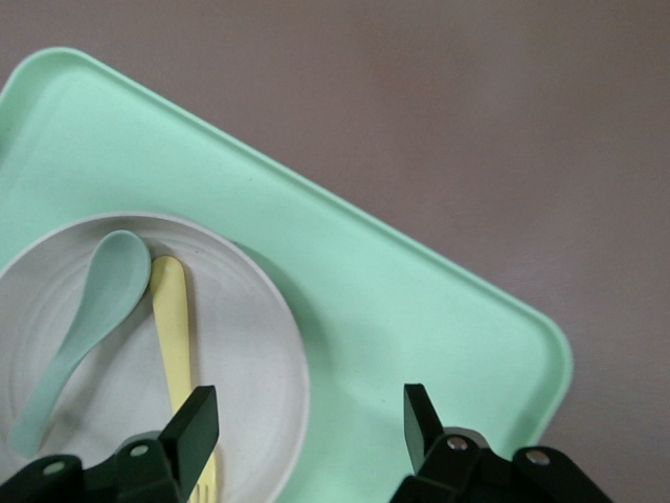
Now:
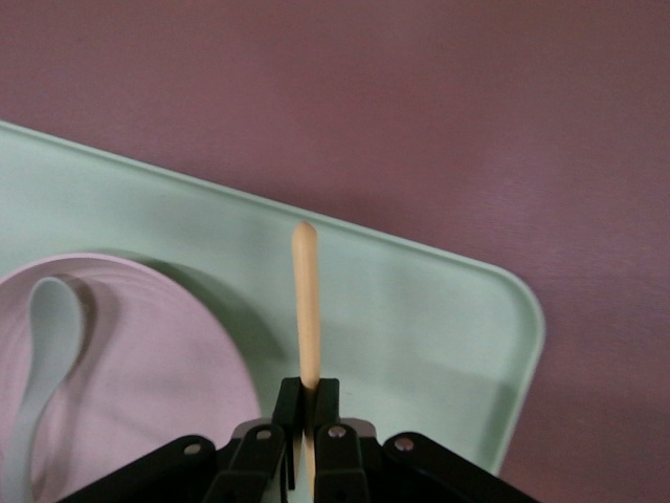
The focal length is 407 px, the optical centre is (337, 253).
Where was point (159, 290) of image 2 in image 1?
[226, 268]
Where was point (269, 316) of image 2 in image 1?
[326, 315]
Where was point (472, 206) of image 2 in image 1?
[526, 259]
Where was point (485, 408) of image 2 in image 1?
[500, 435]
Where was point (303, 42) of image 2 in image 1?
[414, 81]
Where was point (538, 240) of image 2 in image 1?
[573, 300]
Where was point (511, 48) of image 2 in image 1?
[584, 138]
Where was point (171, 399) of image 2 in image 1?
[209, 375]
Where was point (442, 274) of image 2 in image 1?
[489, 310]
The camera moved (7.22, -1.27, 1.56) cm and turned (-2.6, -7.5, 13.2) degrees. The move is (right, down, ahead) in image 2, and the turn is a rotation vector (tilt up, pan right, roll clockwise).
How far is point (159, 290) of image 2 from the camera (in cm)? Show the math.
Same point in image 1: (226, 268)
Lens distortion: small
Corrected for the turn = (226, 268) rotated by (2.6, 7.5, -13.2) degrees = (285, 268)
Disparity in x = 285 − 159 = 126 px
Pixels from centre = 285 − 337 = -52 px
Depth = (focal length × move right − pixels from centre × move ahead) ÷ disparity = (407 × 7.22 − (-52) × 1.56) ÷ 126 = (2938.54 − (-81.12)) ÷ 126 = 3019.66 ÷ 126 = 24.0 cm
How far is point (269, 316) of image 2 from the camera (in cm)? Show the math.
Same point in image 1: (326, 315)
Lens distortion: small
Corrected for the turn = (326, 315) rotated by (2.6, 7.5, -13.2) degrees = (391, 291)
Disparity in x = 391 − 269 = 122 px
Pixels from centre = 391 − 337 = 54 px
Depth = (focal length × move right − pixels from centre × move ahead) ÷ disparity = (407 × 7.22 − 54 × 1.56) ÷ 122 = (2938.54 − 84.24) ÷ 122 = 2854.3 ÷ 122 = 23.4 cm
